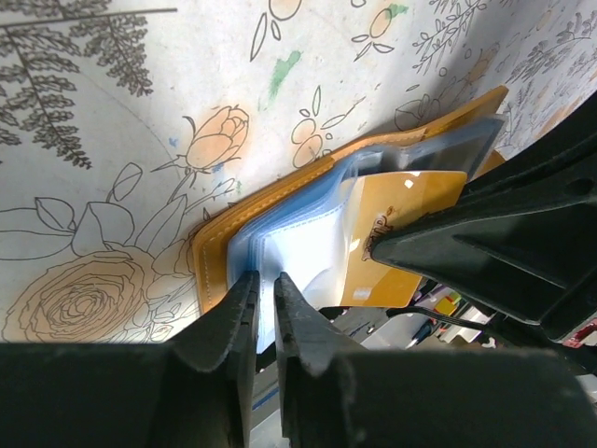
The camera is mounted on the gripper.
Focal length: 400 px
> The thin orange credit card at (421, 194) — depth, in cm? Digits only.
16.7
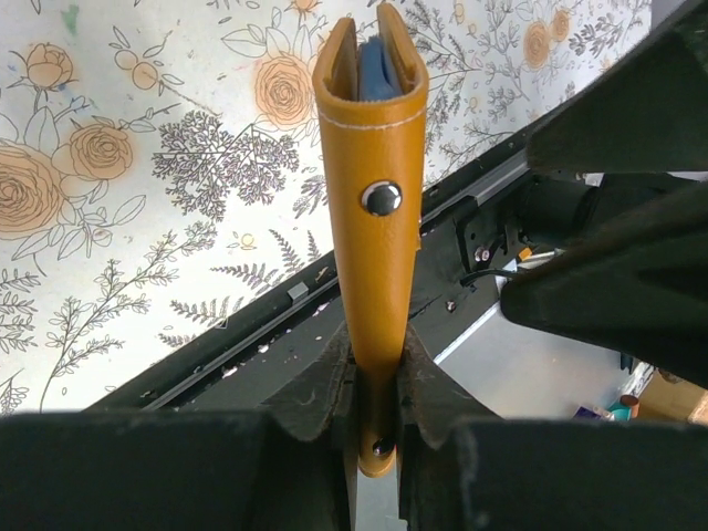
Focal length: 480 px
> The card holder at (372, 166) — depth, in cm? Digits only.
7.3
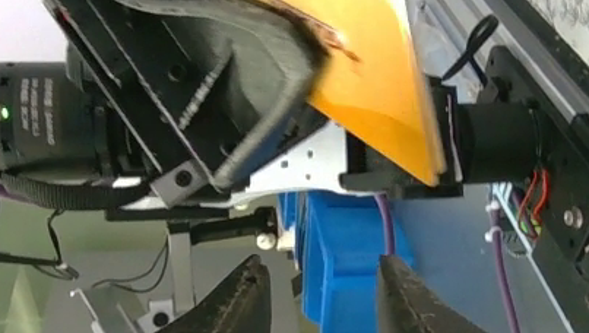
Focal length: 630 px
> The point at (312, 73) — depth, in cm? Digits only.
14.2
